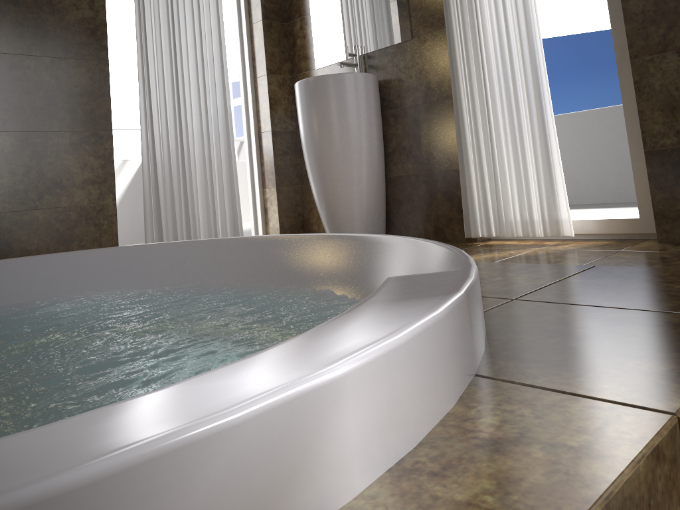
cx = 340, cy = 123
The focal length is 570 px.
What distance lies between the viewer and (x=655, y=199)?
7.20 ft

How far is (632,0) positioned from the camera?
2258 millimetres

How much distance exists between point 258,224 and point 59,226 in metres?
1.26

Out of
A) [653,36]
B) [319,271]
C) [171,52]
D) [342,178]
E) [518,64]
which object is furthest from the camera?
[171,52]

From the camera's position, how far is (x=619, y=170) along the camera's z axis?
475cm

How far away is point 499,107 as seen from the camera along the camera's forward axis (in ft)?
8.74

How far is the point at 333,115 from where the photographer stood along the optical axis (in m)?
2.90

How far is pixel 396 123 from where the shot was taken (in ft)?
10.2

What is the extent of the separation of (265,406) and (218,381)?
7cm

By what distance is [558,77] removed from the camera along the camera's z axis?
16.3 m

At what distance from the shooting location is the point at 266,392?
0.37 metres

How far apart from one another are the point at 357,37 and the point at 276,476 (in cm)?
306

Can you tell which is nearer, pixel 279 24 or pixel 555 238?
pixel 555 238

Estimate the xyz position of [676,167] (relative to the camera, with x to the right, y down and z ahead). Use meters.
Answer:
(1.26, 0.16, 2.14)

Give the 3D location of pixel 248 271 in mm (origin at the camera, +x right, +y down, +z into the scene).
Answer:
(-262, 424, 1636)

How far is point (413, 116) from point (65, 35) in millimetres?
1787

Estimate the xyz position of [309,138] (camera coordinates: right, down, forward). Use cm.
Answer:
(-16, 8, 297)

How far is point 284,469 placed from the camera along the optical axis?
35 cm

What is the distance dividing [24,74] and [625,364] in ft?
8.98

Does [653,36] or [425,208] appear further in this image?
[425,208]

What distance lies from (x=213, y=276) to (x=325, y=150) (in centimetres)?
131

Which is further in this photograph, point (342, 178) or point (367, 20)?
point (367, 20)

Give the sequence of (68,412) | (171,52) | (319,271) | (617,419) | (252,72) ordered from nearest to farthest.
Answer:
(617,419) → (68,412) → (319,271) → (171,52) → (252,72)
